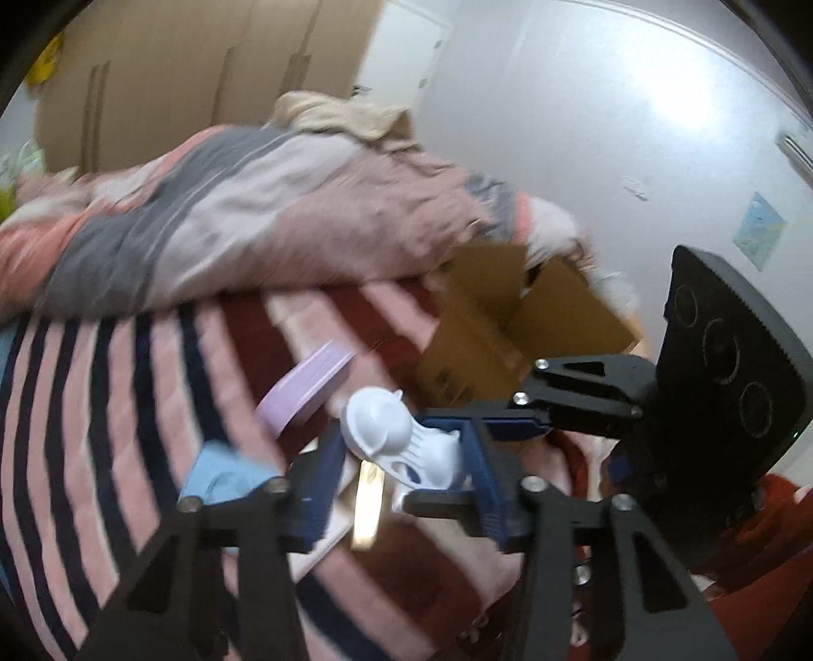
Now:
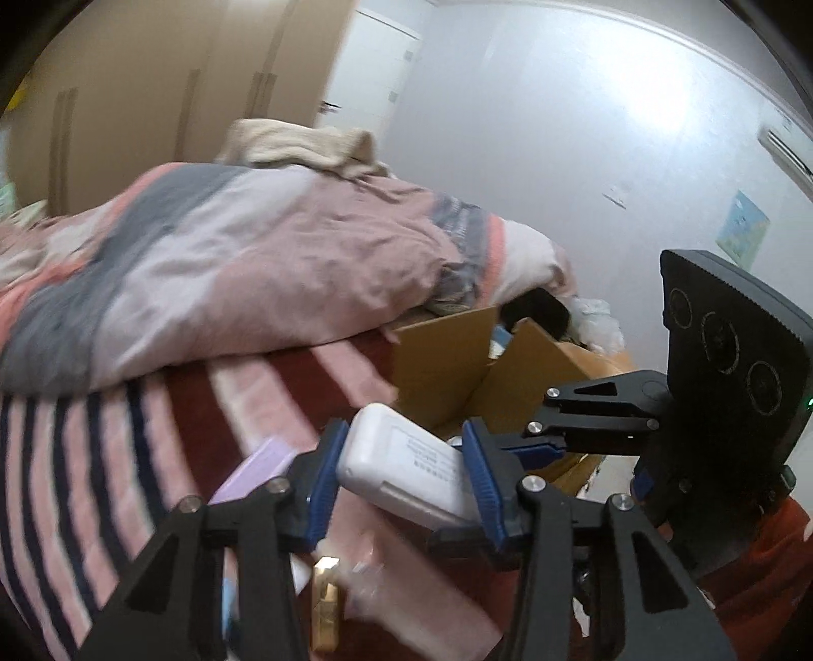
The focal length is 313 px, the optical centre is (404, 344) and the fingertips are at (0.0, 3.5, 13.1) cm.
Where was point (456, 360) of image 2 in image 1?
[494, 289]
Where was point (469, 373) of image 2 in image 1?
[505, 302]
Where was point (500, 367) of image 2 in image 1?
[532, 300]
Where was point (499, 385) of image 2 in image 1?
[531, 315]
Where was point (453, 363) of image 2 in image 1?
[492, 292]
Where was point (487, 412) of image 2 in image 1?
[521, 339]
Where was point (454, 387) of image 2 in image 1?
[493, 312]
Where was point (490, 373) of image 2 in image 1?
[523, 304]
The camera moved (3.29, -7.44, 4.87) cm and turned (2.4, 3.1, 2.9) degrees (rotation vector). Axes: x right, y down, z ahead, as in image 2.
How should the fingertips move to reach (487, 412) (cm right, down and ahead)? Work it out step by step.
In image 1: (521, 339)
Lens distortion: small
Without the rotation = (521, 339) rotated by (-2.4, -3.1, -2.9) degrees = (502, 347)
Parallax in y = 347 - 412 = -65 px
Pixels from centre = 347 - 344 = 3 px
Depth = (focal length * move down - pixels from centre * move ahead) / parallax = (313 * (-7.44) - 3 * 4.87) / (-65) = (-2328.72 - 14.61) / (-65) = -2343.33 / (-65) = 36.1 cm
Right of the camera ≈ 9.9 cm
Down from the camera ≈ 8.1 cm
From the fingertips = (right, down, depth) - fingertips = (9.9, 8.1, 36.1) - (0.0, 3.5, 13.1) = (9.9, 4.6, 23.0) cm
Between the fingers? no
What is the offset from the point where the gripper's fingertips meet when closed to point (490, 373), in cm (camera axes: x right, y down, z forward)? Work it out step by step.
In image 1: (523, 304)
Lens distortion: small
Without the rotation = (523, 304) rotated by (-2.4, -3.1, -2.9) degrees = (502, 312)
Parallax in y = 312 - 373 = -61 px
Pixels from centre = 312 - 344 = -32 px
Depth = (focal length * move down - pixels from centre * move ahead) / parallax = (313 * (-7.44) - (-32) * 4.87) / (-61) = (-2328.72 - (-155.84)) / (-61) = -2172.88 / (-61) = 35.6 cm
Right of the camera ≈ 10.0 cm
Down from the camera ≈ 3.5 cm
From the fingertips = (right, down, depth) - fingertips = (10.0, 3.5, 35.6) - (0.0, 3.5, 13.1) = (10.0, 0.0, 22.5) cm
Between the fingers? no
